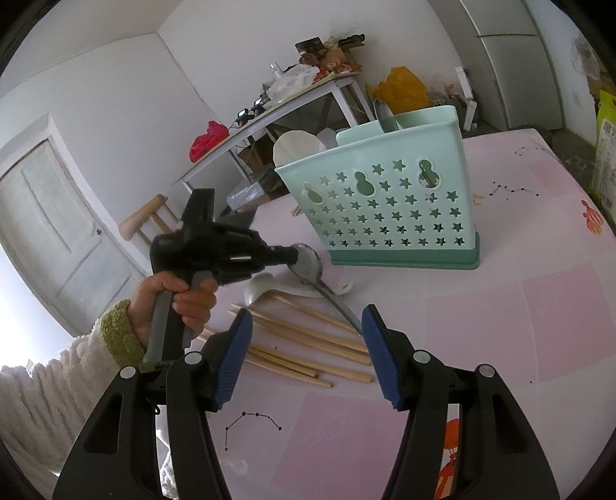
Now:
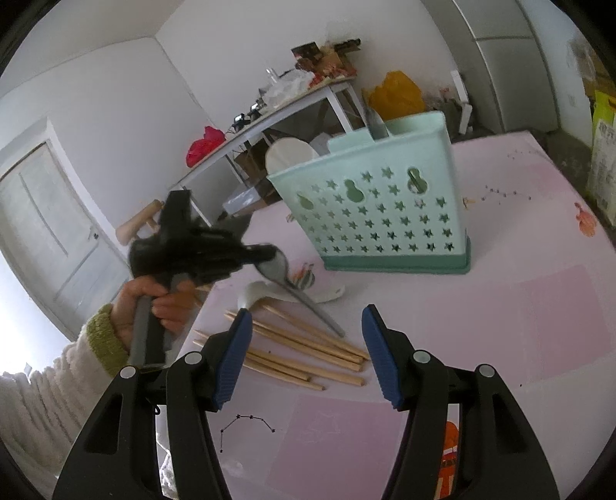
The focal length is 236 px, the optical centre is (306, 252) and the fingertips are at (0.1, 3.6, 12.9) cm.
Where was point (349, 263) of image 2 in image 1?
[357, 257]
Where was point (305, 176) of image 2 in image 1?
[313, 168]
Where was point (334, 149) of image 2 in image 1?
[343, 142]
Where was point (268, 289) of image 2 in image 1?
[276, 282]
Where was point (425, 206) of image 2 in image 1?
[436, 200]
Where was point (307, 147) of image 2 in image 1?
[315, 139]
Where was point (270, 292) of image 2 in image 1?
[278, 285]
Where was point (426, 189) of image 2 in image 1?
[437, 182]
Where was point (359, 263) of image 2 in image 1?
[367, 257]
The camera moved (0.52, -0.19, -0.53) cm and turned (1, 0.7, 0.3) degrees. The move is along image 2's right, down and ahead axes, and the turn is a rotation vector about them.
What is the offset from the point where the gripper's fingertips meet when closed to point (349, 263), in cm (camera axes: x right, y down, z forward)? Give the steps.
Same point in image 1: (357, 257)
Lens distortion: small
Without the rotation = (357, 257) rotated by (-1, -0.7, -0.3) degrees = (354, 261)
Parallax in x = 354 − 349 = 5 px, too small to triangulate
Estimated depth ≈ 29.5 cm
Right of the camera = (x − centre x) × depth ÷ focal length = (349 − 306) × 29.5 ÷ 236 = 5.4 cm
Down from the camera = (y − centre y) × depth ÷ focal length = (263 − 252) × 29.5 ÷ 236 = 1.4 cm
From the fingertips = (right, down, depth) − fingertips = (5.4, 1.4, 29.5) − (0.1, 3.6, 12.9) = (5.3, -2.2, 16.6) cm
Between the fingers? no
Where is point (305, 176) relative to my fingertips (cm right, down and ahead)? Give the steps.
Same point in image 1: (313, 168)
Lens distortion: small
Without the rotation = (313, 168) rotated by (-1, -0.7, -0.3) degrees = (310, 173)
Parallax in x = 310 − 305 = 5 px, too small to triangulate
Estimated depth ≈ 23.1 cm
Right of the camera ≈ -0.1 cm
Down from the camera ≈ -7.7 cm
From the fingertips = (right, down, depth) − fingertips = (-0.1, -7.7, 23.1) − (0.1, 3.6, 12.9) = (-0.2, -11.3, 10.2) cm
Between the fingers? no
